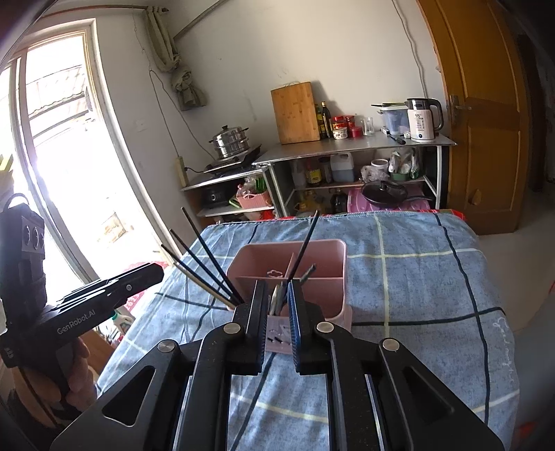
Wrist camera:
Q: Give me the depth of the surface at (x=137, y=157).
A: Roughly 114.8 centimeters.
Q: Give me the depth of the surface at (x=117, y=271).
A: Roughly 224.1 centimeters.
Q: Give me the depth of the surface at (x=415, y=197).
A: Roughly 100.3 centimeters.
